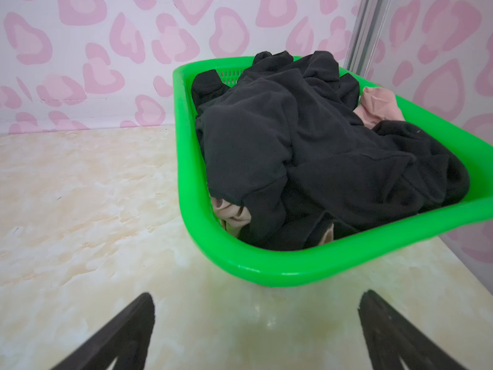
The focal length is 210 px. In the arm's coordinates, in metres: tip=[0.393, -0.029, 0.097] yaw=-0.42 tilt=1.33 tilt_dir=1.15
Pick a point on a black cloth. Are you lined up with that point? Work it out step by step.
Black cloth: at (297, 162)
Going straight down, the gripper lands at: (253, 355)
Offset right in the image ≈ 0.037 m
Offset up in the image ≈ 0.108 m
Image right, in the arm's axes = (cos(yaw), sin(yaw)) = (cos(-0.42), sin(-0.42)) = (0.913, -0.408)
Image up, in the arm's axes = (-sin(yaw), cos(yaw)) = (0.408, 0.913)
Move = offset right · image right + offset up · image up = 0.037 · (0.913, -0.408) + 0.108 · (0.408, 0.913) = (0.078, 0.084) m
Goal = tip + move = (0.393, -0.029) + (0.078, 0.084) = (0.471, 0.055) m
Length of the move = √(0.078² + 0.084²) = 0.115 m
Lined up (within 0.02 m)? 0.115 ≥ 0.02, so no
